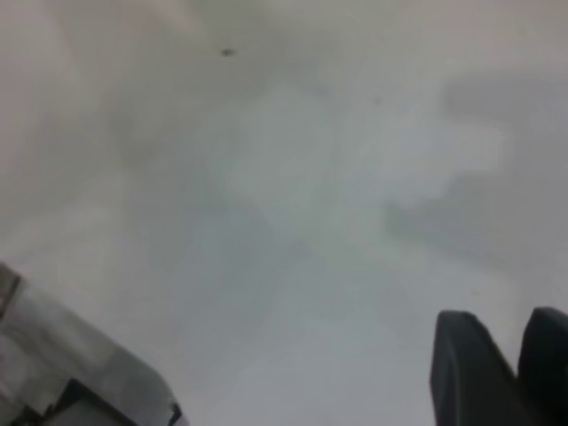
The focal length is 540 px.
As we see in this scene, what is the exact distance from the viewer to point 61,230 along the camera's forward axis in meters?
0.43

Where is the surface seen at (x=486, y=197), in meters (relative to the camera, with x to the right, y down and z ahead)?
(0.133, -0.013, 0.348)

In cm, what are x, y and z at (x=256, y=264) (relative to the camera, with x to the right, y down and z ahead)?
(-1.6, 3.4, 39.4)

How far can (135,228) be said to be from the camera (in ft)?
1.36

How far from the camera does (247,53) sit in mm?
370

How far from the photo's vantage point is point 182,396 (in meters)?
0.43

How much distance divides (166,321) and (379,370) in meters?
0.17

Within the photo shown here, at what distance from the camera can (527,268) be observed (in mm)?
348

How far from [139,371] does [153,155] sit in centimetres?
17.3

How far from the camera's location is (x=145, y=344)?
1.402ft

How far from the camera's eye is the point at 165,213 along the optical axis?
40.6 centimetres

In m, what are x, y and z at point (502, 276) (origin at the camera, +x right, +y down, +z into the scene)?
(0.145, 0.038, 0.353)

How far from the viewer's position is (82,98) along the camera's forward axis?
16.01 inches

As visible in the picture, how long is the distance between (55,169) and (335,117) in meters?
0.22

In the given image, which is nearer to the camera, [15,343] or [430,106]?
[430,106]

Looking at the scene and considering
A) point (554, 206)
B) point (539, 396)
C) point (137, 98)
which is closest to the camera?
point (539, 396)

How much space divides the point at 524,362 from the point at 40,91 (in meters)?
0.40

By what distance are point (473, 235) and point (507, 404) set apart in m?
0.28

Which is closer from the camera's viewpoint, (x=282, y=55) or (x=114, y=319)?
(x=282, y=55)

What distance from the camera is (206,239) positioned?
1.315ft

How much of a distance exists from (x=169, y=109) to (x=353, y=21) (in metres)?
0.14

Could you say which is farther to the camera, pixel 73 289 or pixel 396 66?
pixel 73 289

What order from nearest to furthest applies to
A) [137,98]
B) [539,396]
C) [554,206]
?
[539,396] → [554,206] → [137,98]
